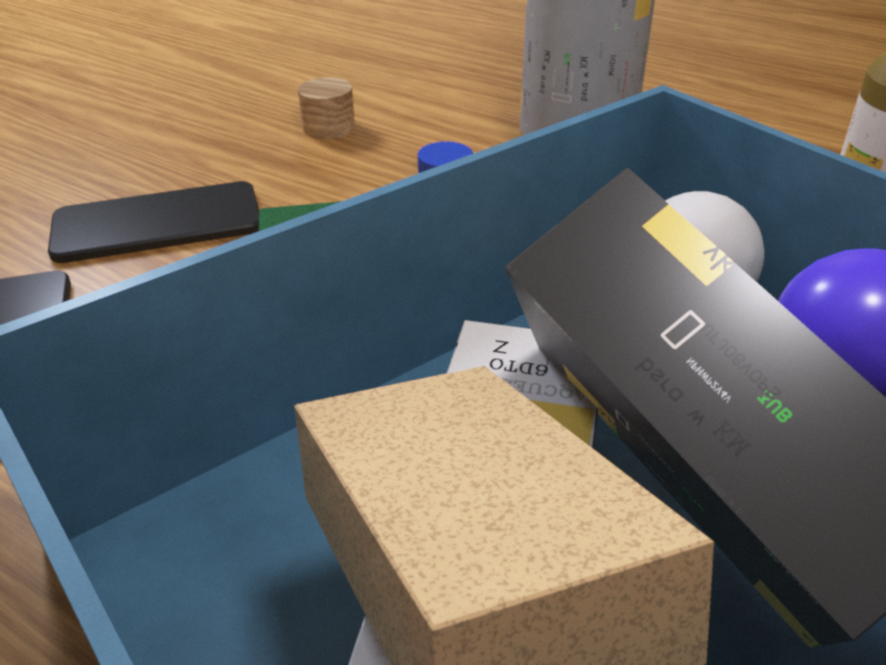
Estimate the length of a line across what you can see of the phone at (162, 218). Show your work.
Actual size ≈ 14.3 cm
Edges: (50, 236), (256, 204)
Apparent size = √((256 − 50)² + (236 − 204)²) = 208 px
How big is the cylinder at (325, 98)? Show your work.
Actual size ≈ 5.4 cm
Edges: (324, 77), (328, 137)
Apparent size = √((328 − 324)² + (137 − 77)²) = 60 px
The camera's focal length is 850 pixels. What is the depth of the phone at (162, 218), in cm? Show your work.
Depth = focal length × actual size ÷ apparent size = 850 × 14.3 ÷ 208 = 58.4 cm
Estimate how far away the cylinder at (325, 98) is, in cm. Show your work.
Depth = focal length × actual size ÷ apparent size = 850 × 5.4 ÷ 60 = 76.5 cm
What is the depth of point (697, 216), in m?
0.421
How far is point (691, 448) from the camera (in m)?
0.270
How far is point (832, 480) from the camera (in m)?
0.257
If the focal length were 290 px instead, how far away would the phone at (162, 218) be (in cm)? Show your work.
Depth = focal length × actual size ÷ apparent size = 290 × 14.3 ÷ 208 = 19.9 cm
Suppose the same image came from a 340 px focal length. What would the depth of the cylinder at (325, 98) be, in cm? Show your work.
Depth = focal length × actual size ÷ apparent size = 340 × 5.4 ÷ 60 = 30.6 cm
